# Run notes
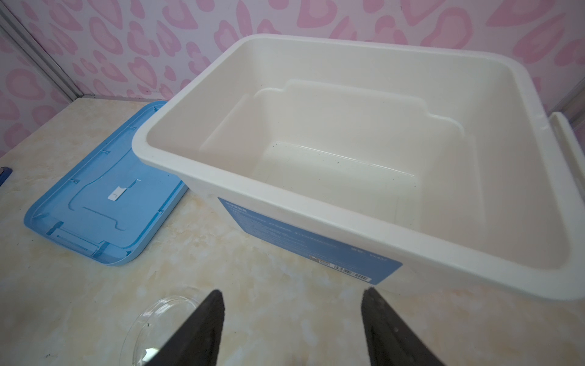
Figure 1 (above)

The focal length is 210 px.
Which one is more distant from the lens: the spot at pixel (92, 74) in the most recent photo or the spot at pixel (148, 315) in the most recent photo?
spot at pixel (92, 74) in the most recent photo
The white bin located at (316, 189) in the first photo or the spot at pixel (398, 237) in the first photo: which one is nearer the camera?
spot at pixel (398, 237) in the first photo
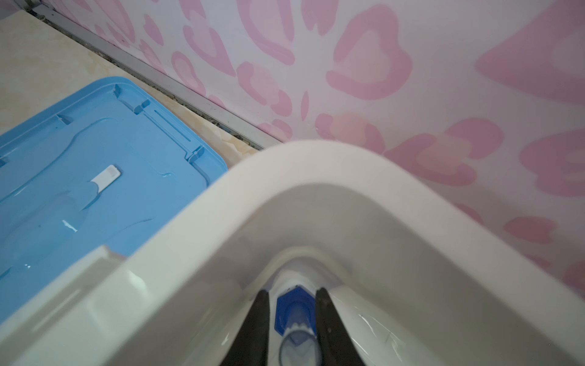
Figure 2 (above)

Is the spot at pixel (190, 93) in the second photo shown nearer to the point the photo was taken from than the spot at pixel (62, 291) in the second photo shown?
no
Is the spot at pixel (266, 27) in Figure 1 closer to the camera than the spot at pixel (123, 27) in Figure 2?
no
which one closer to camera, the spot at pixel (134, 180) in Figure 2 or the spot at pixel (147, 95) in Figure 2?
spot at pixel (134, 180) in Figure 2
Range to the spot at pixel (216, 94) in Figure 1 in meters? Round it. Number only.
0.26
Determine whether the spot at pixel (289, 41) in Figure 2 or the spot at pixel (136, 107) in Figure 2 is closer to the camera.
spot at pixel (289, 41) in Figure 2
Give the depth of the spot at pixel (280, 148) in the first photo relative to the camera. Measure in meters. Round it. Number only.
0.40
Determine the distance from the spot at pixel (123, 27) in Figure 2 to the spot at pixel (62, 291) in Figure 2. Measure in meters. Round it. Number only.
0.39
